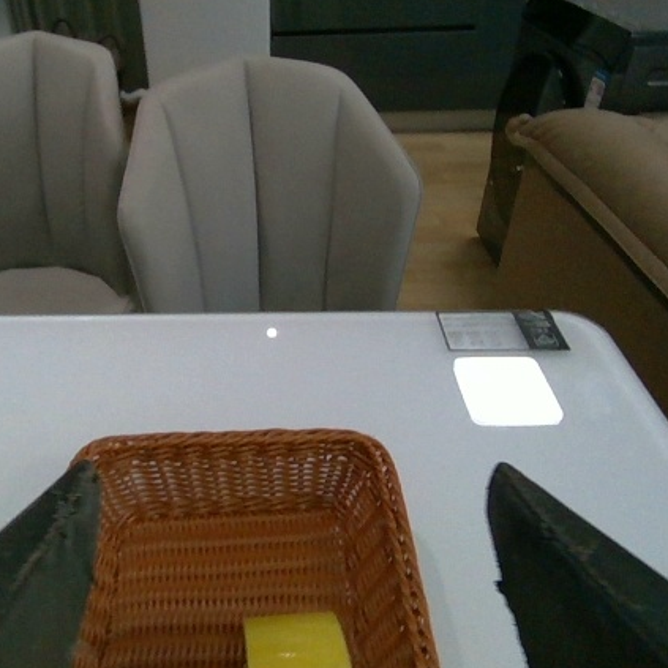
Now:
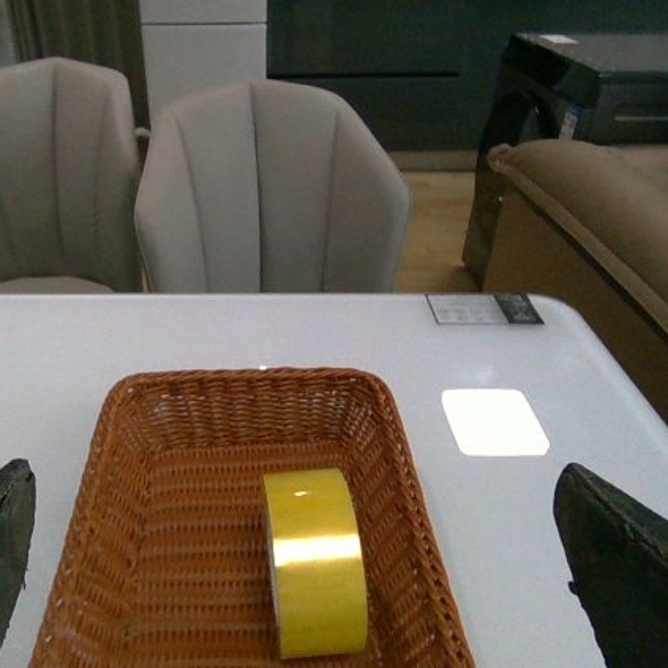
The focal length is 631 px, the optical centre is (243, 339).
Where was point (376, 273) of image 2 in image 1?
[383, 273]
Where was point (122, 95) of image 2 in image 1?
[107, 73]
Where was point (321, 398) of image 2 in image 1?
[314, 463]
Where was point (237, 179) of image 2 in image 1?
[231, 171]
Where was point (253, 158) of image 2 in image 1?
[248, 148]
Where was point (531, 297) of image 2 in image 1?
[555, 315]
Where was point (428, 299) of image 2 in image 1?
[439, 318]
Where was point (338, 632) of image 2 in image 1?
out of view
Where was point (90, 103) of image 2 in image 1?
[71, 85]
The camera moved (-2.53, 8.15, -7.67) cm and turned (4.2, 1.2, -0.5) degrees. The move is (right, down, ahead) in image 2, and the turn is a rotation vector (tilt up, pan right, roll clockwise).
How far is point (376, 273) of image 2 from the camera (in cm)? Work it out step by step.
Match in image 1: (383, 273)
Lens distortion: small
Without the rotation = (383, 273) rotated by (-4.2, -1.2, 0.5) degrees = (369, 321)
Parallax in y = 321 - 273 = 48 px
Pixels from centre = 321 - 339 = -18 px
Depth = (focal length * move down - pixels from centre * move ahead) / parallax = (631 * 8.15 - (-18) * (-7.67)) / 48 = (5142.65 - 138.06) / 48 = 5004.59 / 48 = 104.3 cm
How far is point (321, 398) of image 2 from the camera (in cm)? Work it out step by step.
Match in image 1: (314, 463)
Lens distortion: small
Without the rotation = (314, 463) rotated by (-4.2, -1.2, 0.5) degrees = (300, 512)
Parallax in y = 512 - 398 = 114 px
Pixels from centre = 512 - 339 = 173 px
Depth = (focal length * move down - pixels from centre * move ahead) / parallax = (631 * 8.15 - 173 * (-7.67)) / 114 = (5142.65 - (-1326.91)) / 114 = 6469.56 / 114 = 56.8 cm
